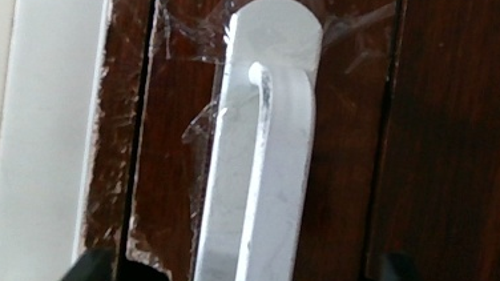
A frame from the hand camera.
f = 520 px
the white bar handle up/down from approach axis (gripper frame) ... up: 2.6 cm
